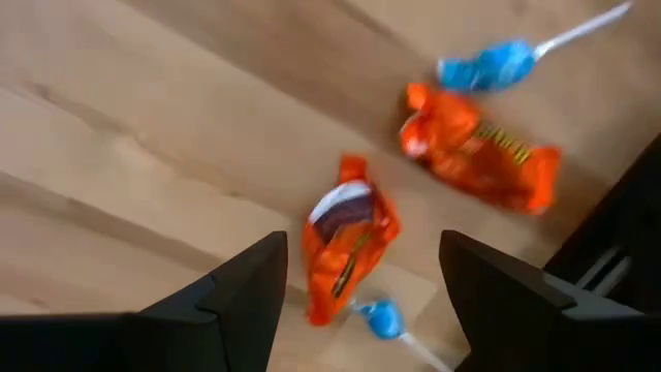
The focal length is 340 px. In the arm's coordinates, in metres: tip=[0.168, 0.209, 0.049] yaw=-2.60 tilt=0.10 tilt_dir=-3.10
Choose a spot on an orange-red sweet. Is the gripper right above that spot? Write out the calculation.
Orange-red sweet: at (346, 248)
Spot straight below the gripper: (354, 194)
Offset right in the picture ~ -0.004 m
Offset up in the picture ~ -0.021 m
Picture right, in the arm's axes = (cos(yaw), sin(yaw)) = (cos(-2.60), sin(-2.60)) = (-0.857, -0.516)
Picture up, in the arm's axes = (-sin(yaw), cos(yaw)) = (0.516, -0.857)
Move = offset right * picture right + offset up * picture up = -0.004 * (-0.857, -0.516) + (-0.021) * (0.516, -0.857) = (-0.007, 0.020) m
Goal = tip + move = (0.168, 0.209) + (-0.007, 0.020) = (0.161, 0.229) m
Length of the move = sqrt((-0.007)**2 + 0.020**2) = 0.021 m
Lined up (within 0.02 m)? 0.021 >= 0.02, so no
